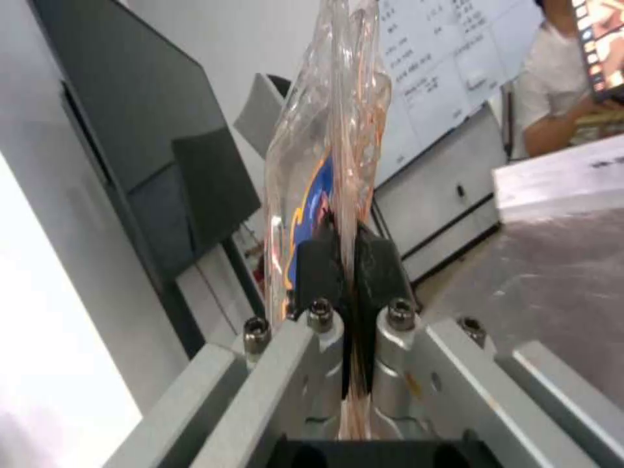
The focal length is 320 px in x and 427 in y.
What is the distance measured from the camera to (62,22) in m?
0.61

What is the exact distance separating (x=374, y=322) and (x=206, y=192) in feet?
2.96

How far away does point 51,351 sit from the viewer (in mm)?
693

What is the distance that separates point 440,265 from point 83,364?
2.97 metres

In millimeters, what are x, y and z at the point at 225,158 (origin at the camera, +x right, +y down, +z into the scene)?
(-335, -213, 1205)

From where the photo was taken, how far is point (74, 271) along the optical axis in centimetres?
68.5

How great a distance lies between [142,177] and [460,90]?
2724mm

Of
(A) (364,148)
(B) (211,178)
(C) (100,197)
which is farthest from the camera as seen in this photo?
(B) (211,178)

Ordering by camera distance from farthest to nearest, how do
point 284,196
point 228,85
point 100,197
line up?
point 228,85, point 100,197, point 284,196

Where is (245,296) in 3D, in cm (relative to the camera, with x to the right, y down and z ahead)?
(-29.8, 20.5, 137.5)

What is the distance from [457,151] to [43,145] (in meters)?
2.99

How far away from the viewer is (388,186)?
3.00m

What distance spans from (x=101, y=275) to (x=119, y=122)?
277mm

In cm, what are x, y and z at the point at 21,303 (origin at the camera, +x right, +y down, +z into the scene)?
(-63.0, 11.3, 67.7)

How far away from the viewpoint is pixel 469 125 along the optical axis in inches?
114.12

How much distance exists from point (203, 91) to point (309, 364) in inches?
52.58

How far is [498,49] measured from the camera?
104.87 inches

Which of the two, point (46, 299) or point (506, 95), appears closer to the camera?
point (46, 299)

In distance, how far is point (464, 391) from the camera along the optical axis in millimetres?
69

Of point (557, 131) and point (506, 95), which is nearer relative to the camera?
point (557, 131)

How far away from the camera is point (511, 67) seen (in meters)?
2.67

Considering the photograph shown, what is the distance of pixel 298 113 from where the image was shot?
0.15 m

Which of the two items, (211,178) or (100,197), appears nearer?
(100,197)
